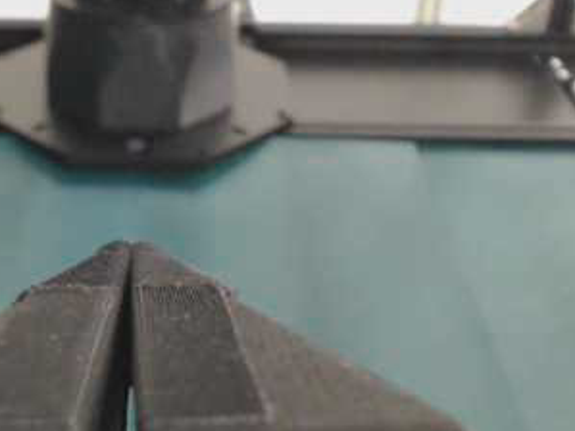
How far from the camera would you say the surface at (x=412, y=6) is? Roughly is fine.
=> 42 inches
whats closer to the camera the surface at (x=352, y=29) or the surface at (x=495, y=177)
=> the surface at (x=495, y=177)
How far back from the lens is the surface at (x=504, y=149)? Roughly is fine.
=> 28 inches
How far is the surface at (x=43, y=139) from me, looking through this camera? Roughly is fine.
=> 26 inches
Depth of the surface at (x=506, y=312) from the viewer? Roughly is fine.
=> 23 inches
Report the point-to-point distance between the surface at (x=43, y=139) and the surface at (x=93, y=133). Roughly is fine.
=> 1 inch
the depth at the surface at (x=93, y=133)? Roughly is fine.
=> 27 inches
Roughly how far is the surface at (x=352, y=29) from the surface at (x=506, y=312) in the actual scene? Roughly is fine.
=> 13 inches
